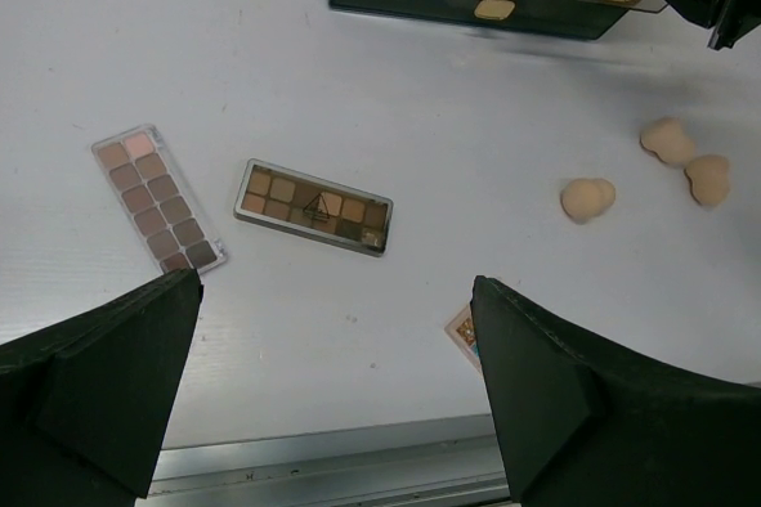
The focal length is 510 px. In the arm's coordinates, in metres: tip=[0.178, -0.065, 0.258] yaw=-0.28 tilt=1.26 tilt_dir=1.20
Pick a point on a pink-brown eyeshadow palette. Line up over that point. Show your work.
Pink-brown eyeshadow palette: pixel (160, 203)
Spot straight below the gripper: (250, 367)
Offset right in the image ≈ -0.080 m
Offset up in the image ≈ 0.120 m
Image right, in the arm's axes = (cos(yaw), sin(yaw)) = (cos(-0.28), sin(-0.28)) = (0.961, -0.276)
Image up, in the arm's axes = (-sin(yaw), cos(yaw)) = (0.276, 0.961)
Move = offset right × image right + offset up × image up = -0.080 × (0.961, -0.276) + 0.120 × (0.276, 0.961) = (-0.044, 0.137) m
Target = tip + move = (0.178, -0.065) + (-0.044, 0.137) = (0.134, 0.072) m
Length of the move = √((-0.044)² + 0.137²) = 0.144 m
Lined up to begin with (within 0.02 m)? 0.144 ≥ 0.02, so no
